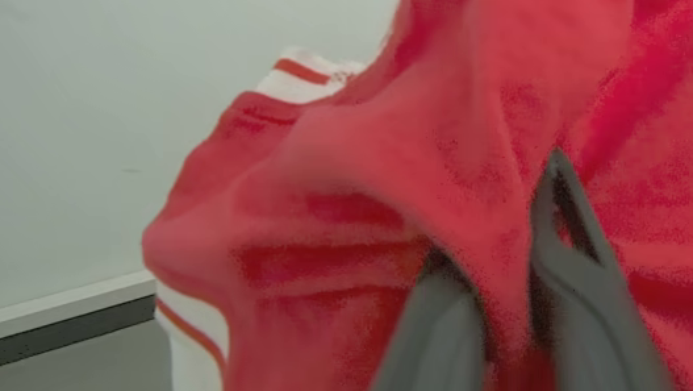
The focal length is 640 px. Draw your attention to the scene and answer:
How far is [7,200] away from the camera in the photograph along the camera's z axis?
1.935ft

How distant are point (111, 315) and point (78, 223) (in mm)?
121

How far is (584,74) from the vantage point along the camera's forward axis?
0.094 meters

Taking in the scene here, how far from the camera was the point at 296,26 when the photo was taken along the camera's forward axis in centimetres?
59.4

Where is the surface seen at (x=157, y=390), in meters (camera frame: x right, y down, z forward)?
(-0.177, 0.187, 0.704)

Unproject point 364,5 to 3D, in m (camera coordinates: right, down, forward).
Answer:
(0.016, -0.180, 0.608)

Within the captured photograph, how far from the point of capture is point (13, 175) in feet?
1.898

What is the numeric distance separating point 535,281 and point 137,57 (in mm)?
526

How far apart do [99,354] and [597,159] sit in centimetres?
71.4

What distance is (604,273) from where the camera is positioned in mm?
75

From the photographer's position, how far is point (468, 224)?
7.8 cm

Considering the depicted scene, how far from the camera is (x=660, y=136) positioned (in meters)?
0.097

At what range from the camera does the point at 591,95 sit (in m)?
0.095

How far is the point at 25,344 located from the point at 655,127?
69.3cm

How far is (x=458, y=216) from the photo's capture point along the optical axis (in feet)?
0.260

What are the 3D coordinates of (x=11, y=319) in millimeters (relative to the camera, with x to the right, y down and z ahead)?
(-292, 107, 663)
